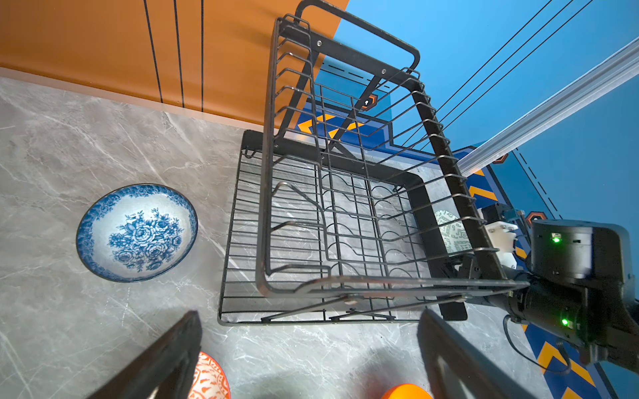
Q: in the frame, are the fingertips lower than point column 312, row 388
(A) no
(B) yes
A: (A)
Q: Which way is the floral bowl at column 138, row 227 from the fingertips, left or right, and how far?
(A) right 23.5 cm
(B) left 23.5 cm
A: (B)
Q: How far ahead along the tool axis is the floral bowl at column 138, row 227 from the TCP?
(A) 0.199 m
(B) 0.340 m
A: (A)
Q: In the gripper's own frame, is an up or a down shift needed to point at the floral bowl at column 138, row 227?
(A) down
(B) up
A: (A)
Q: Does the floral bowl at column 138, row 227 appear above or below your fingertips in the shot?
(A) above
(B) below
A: (A)
